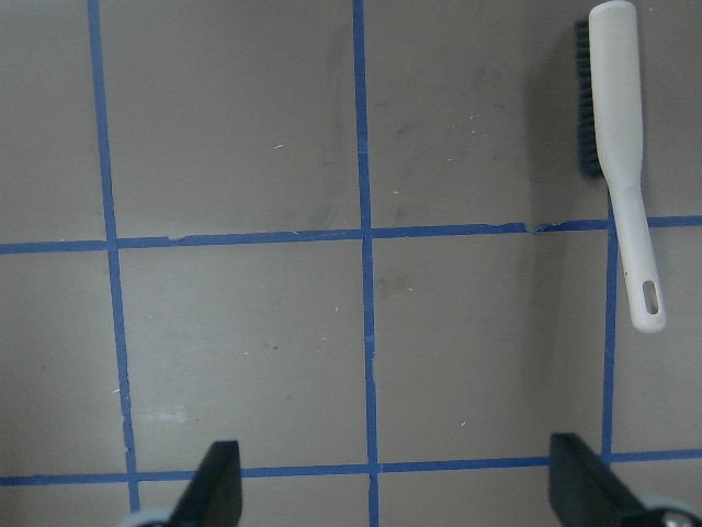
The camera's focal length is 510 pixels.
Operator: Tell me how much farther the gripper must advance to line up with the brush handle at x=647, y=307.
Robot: around 259 millimetres
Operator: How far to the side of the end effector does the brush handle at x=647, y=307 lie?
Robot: right: 227 millimetres
